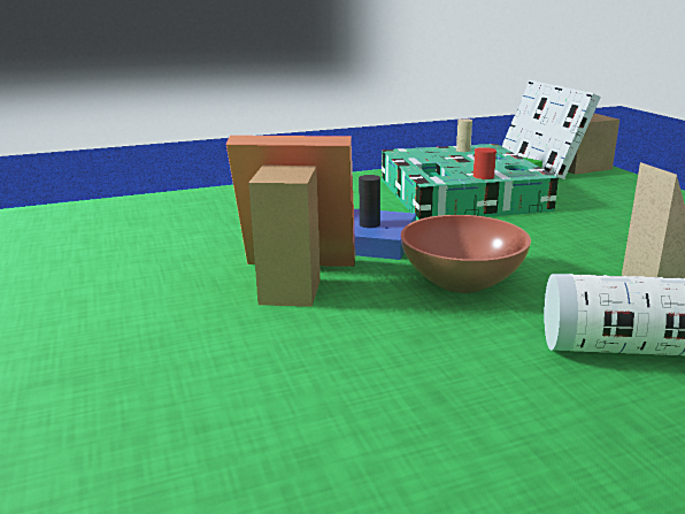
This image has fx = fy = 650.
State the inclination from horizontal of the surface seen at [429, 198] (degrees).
90

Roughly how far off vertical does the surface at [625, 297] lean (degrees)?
53

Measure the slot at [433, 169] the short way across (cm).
3.3

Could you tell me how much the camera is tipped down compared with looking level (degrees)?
23

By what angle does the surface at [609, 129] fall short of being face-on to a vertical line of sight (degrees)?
90

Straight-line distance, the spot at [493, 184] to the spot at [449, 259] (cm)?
30.0

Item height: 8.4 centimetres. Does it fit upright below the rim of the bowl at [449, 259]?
No.

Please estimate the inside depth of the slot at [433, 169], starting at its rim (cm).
1.4

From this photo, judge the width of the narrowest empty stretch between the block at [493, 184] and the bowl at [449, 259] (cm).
13.1

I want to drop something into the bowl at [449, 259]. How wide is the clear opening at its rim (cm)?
13.1

